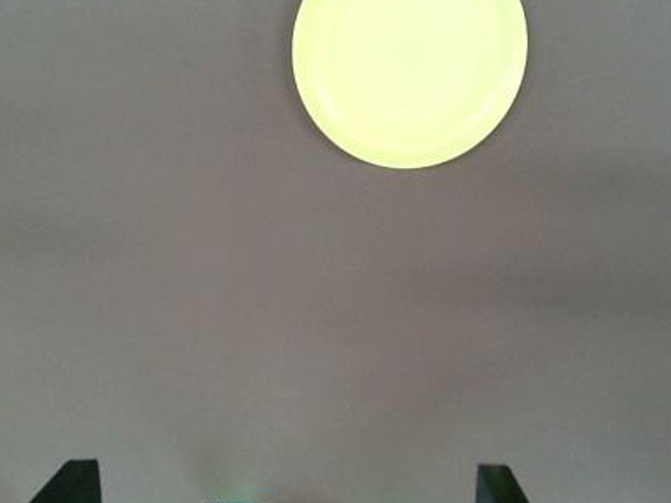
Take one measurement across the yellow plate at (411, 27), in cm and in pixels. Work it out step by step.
Real span ~ 18.6 cm
Edge pixels: (292, 47), (526, 47)
Span in the image = 526 - 292 = 234 px
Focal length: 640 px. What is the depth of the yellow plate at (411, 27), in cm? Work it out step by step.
Depth = focal length * real span / span in the image = 640 * 18.6 / 234 = 50.9 cm
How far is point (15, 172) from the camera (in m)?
0.57
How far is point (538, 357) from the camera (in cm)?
62.1
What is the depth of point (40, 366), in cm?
64.4
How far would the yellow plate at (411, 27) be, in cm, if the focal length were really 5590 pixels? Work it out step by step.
Depth = focal length * real span / span in the image = 5590 * 18.6 / 234 = 444.3 cm
